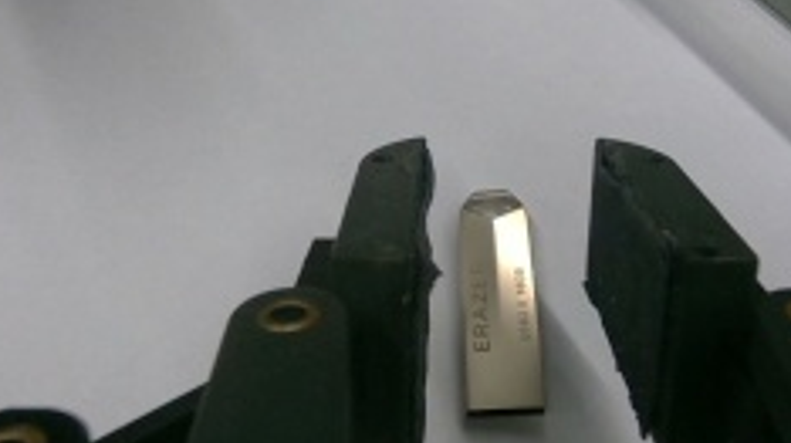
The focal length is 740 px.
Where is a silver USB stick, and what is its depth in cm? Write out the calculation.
Pixel: (501, 302)
Edge pixels: (495, 190), (505, 410)
Size in pixels = √((505 - 495)² + (410 - 190)²) = 220 px
Real size ≈ 3.7 cm
Depth = focal length × real size / size in pixels = 740 × 3.7 / 220 = 12.4 cm
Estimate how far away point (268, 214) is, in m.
0.135
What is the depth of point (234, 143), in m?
0.145
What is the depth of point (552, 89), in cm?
14.8
